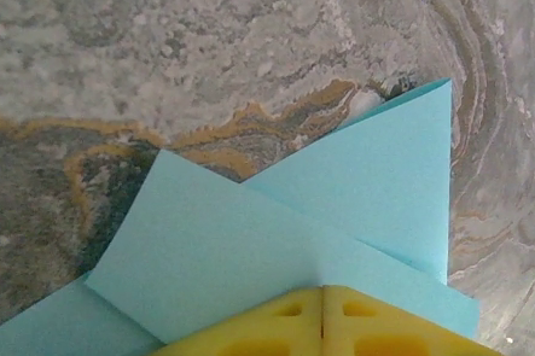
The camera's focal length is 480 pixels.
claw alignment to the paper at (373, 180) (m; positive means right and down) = 0.011, -0.022
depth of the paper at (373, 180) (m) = 0.096
